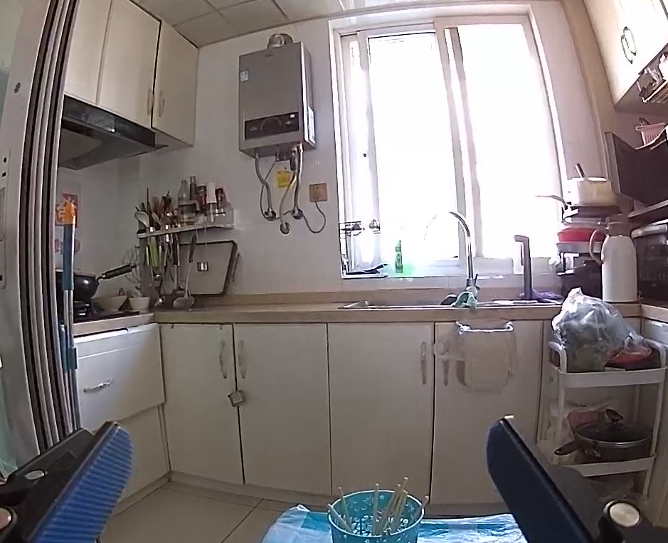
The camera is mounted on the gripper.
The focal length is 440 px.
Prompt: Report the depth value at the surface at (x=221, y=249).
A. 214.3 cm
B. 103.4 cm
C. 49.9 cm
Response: A

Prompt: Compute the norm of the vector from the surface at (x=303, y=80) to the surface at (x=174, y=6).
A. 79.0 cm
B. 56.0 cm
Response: A

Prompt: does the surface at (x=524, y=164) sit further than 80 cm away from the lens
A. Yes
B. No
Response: A

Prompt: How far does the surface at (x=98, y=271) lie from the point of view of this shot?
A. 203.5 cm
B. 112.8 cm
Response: A

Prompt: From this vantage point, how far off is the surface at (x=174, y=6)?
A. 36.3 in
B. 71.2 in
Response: B

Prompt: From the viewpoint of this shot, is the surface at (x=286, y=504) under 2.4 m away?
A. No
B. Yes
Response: B

